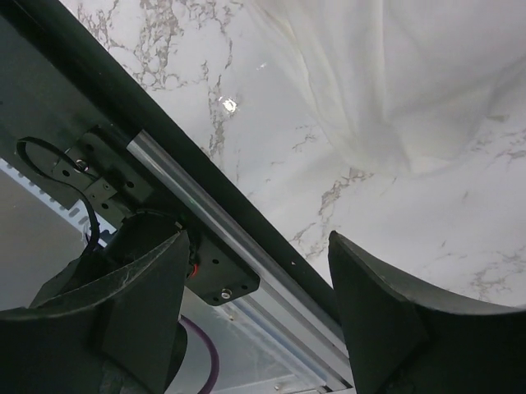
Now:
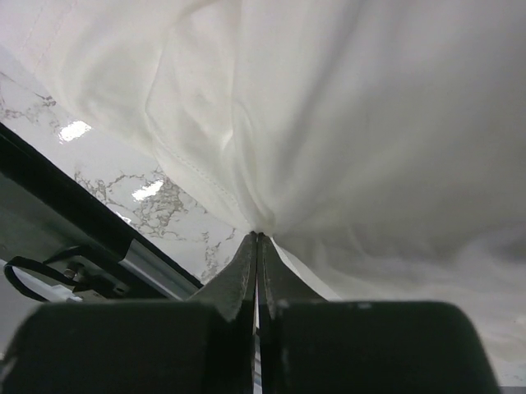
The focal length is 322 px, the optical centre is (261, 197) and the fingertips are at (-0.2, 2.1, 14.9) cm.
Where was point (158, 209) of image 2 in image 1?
[156, 39]
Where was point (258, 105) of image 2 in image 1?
out of view
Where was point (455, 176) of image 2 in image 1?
out of view
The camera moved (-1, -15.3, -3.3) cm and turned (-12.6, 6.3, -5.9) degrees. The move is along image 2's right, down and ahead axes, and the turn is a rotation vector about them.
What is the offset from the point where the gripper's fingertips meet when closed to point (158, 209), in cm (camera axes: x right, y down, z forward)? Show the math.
Match in image 1: (156, 39)
Lens distortion: small
Without the rotation = (156, 39) rotated by (12.6, -6.3, 5.9) degrees = (119, -87)
Disparity in y = -87 - 209 = -296 px
Pixels from centre = -87 - 197 = -284 px
Depth = (focal length × move down - pixels from centre × move ahead) / disparity = (322 × (-15.3) - (-284) × (-3.3)) / (-296) = (-4926.6 - 937.2) / (-296) = -5863.8 / (-296) = 19.8 cm
Right of the camera = (x - centre x) × depth / focal length = (158 - 261) × 19.8 / 322 = -6.3 cm
Down from the camera = (y - centre y) × depth / focal length = (209 - 197) × 19.8 / 322 = 0.7 cm
From the fingertips = (right, down, depth) - fingertips = (-6.3, 0.7, 19.8) - (-0.2, 2.1, 14.9) = (-6.1, -1.4, 4.9) cm
Between the fingers? no
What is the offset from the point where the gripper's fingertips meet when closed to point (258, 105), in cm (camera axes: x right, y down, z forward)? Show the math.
Match in image 1: out of view, so can't triangulate
Depth ≈ 13.9 cm
Right of the camera = (x - centre x) × depth / focal length = (258 - 261) × 13.9 / 322 = -0.1 cm
Down from the camera = (y - centre y) × depth / focal length = (105 - 197) × 13.9 / 322 = -4.0 cm
From the fingertips = (right, down, depth) - fingertips = (-0.1, -4.0, 13.9) - (-0.2, 2.1, 14.9) = (0.1, -6.1, -1.0) cm
Between the fingers? no
